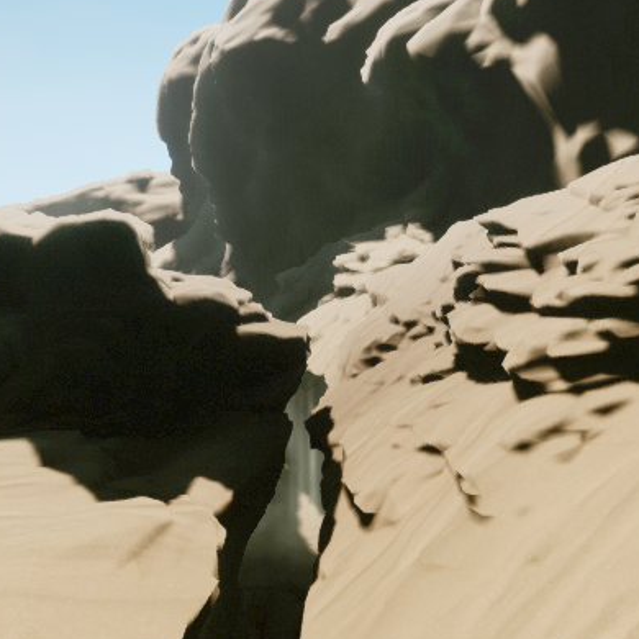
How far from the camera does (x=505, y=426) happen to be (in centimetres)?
828

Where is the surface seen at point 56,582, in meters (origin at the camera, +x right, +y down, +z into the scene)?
(-3.06, 3.13, 6.25)

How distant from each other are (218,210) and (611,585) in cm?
6857

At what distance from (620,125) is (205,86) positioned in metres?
49.7

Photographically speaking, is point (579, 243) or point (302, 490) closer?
point (579, 243)

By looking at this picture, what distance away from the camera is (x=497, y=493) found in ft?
24.2

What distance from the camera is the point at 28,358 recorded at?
487 inches

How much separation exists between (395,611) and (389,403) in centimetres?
628

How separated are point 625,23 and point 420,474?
25728 mm

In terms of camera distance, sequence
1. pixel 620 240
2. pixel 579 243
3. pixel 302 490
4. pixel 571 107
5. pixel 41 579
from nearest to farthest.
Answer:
pixel 41 579, pixel 620 240, pixel 579 243, pixel 571 107, pixel 302 490

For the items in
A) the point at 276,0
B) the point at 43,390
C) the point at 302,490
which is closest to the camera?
the point at 43,390

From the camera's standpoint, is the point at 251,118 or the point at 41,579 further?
the point at 251,118

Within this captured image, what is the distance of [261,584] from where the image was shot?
22.5 meters

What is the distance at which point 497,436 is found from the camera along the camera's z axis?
27.0ft

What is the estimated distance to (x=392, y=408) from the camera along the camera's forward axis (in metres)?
12.1

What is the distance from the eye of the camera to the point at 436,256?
71.4 feet

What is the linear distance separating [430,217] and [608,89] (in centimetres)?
1223

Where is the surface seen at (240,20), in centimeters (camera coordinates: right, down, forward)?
(-742, -2932, 5674)

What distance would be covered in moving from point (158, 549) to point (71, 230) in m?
7.96

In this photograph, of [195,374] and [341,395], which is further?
[341,395]

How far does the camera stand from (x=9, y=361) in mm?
11796

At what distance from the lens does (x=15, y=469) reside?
9.32 m

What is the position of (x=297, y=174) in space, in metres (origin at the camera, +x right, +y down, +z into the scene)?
(-1.74, -13.47, 52.15)
